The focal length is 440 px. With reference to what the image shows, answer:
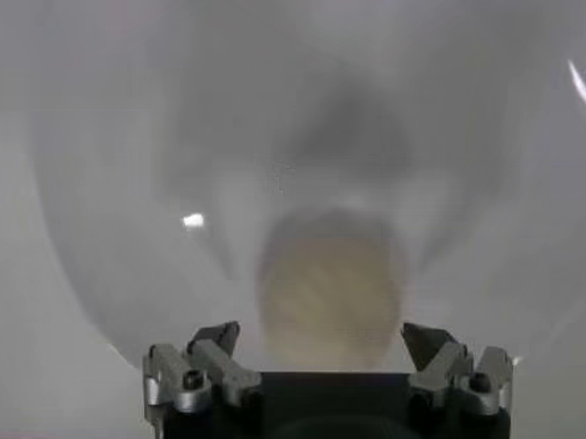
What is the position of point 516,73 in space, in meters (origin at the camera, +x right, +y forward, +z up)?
(0.123, 0.240, 0.080)

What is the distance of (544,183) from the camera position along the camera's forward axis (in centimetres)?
25.0

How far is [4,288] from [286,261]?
0.540 feet

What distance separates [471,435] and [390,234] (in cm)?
13.6

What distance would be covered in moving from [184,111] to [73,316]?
13.8 centimetres

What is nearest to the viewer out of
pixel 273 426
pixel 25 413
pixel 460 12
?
pixel 273 426

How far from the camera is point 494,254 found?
0.852 ft

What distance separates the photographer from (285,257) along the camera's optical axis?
25.4 cm

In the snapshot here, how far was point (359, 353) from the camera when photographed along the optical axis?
0.870 ft

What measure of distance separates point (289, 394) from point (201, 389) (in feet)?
0.099

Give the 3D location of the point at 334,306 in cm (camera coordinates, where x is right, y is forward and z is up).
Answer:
(2.4, 25.9, -5.1)

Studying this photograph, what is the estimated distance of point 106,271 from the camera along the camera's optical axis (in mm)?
240

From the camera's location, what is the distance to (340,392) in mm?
154

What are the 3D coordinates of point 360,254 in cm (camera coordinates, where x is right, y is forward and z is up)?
(4.0, 25.6, -2.1)

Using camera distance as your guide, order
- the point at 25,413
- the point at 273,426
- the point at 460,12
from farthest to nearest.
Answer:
the point at 25,413 → the point at 460,12 → the point at 273,426

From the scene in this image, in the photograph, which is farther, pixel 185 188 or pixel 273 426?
pixel 185 188

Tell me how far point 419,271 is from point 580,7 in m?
0.162

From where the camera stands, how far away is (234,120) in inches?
9.46

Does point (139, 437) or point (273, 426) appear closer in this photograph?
point (273, 426)

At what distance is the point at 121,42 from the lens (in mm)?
221

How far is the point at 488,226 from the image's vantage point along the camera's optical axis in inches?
10.12

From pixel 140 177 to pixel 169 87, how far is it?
0.050m

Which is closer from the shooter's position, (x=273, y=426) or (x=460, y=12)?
(x=273, y=426)
